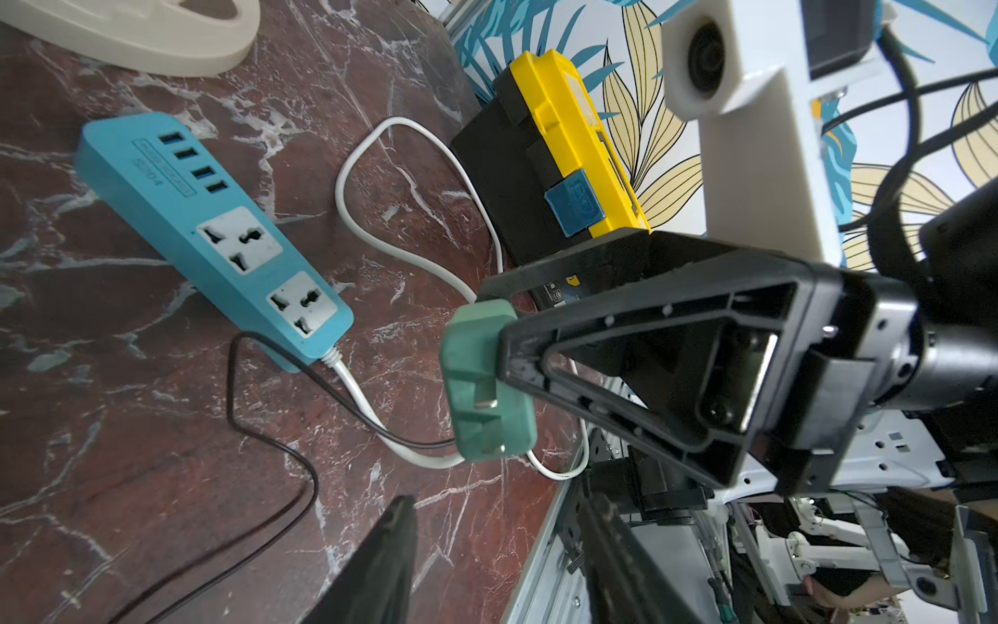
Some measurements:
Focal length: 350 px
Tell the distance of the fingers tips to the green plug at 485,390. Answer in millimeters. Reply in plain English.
Straight-line range from the fingertips to the green plug at 485,390: 30 millimeters.
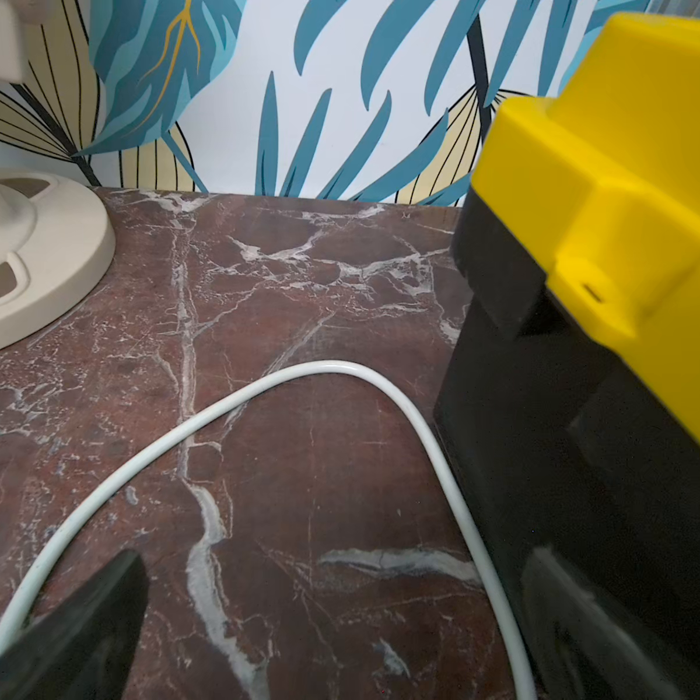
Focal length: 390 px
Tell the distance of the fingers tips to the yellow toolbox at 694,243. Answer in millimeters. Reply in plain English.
Straight-line range from the fingertips to the yellow toolbox at 694,243: 101 millimeters.
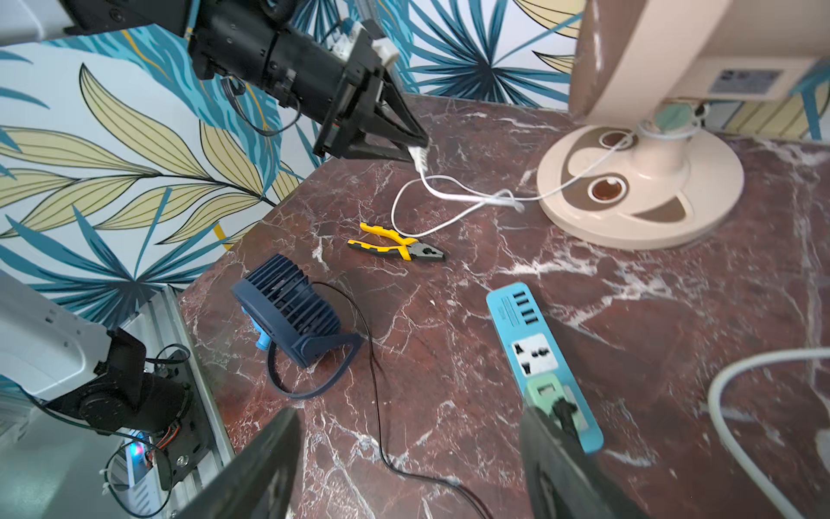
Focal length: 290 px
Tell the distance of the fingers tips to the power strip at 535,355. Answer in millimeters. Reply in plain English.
Straight-line range from the fingertips to the power strip at 535,355: 236 millimeters.
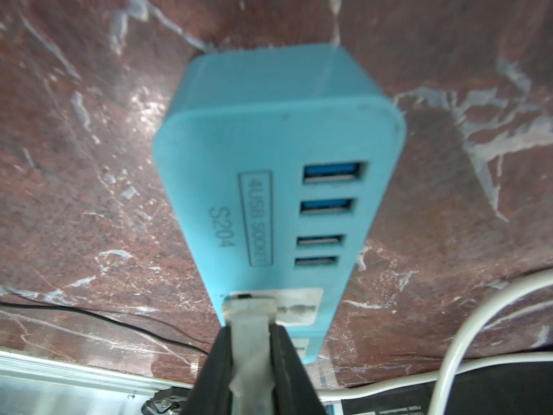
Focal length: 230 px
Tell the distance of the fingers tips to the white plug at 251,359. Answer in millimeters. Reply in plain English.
Straight-line range from the fingertips to the white plug at 251,359: 20 millimeters.
